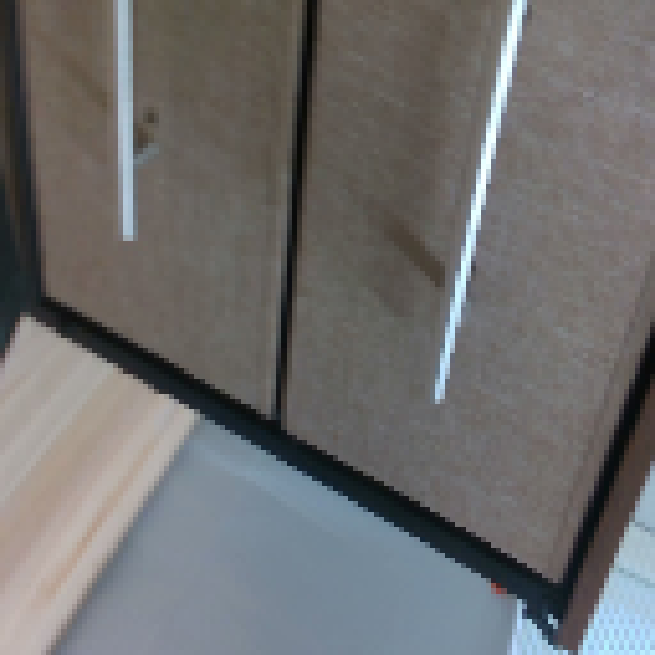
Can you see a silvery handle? Yes.
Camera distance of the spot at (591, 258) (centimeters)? 34.9 cm.
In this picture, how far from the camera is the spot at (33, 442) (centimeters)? 57.8 cm.
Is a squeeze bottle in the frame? No.
